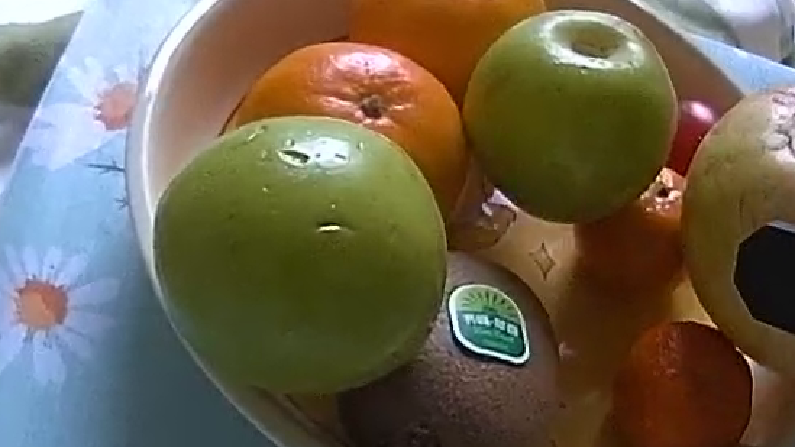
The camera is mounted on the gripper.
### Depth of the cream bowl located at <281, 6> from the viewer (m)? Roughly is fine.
0.26 m

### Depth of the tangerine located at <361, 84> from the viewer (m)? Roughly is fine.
0.20 m

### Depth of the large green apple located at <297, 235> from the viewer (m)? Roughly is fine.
0.15 m

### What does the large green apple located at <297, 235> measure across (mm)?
53 mm

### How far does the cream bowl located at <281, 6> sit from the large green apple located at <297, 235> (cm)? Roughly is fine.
13 cm

